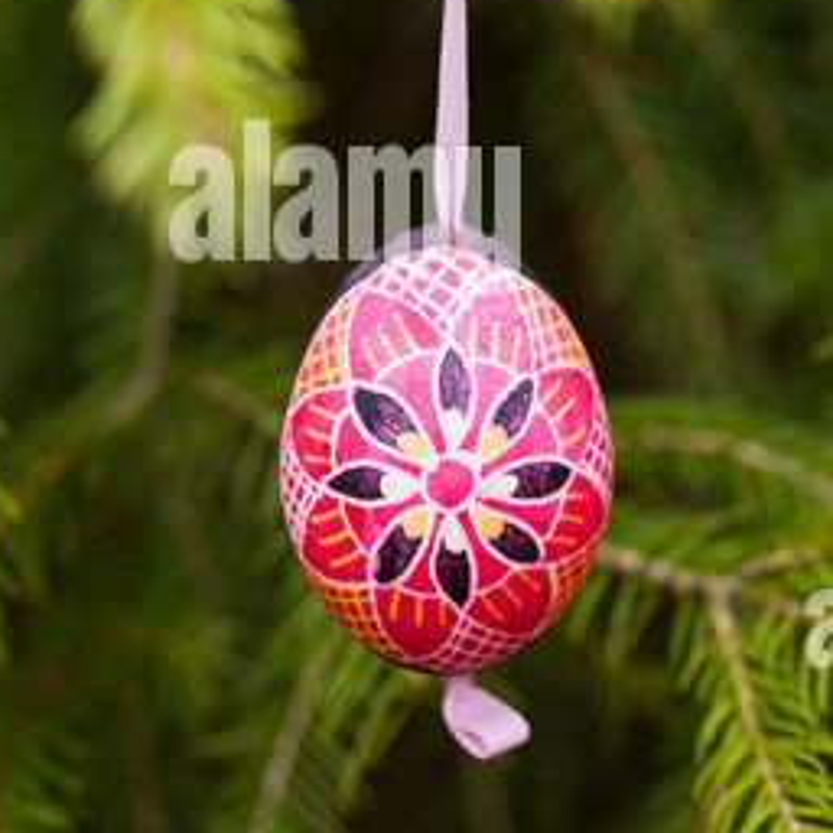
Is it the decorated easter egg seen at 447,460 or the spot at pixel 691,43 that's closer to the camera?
That would be the decorated easter egg seen at 447,460.

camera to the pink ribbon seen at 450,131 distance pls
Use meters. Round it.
Estimated at 0.31 m.

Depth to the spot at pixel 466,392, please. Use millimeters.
That's 302 mm.

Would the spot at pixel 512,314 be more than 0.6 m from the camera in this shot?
Nope.

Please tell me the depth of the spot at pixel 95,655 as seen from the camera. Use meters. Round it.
Estimated at 0.41 m.

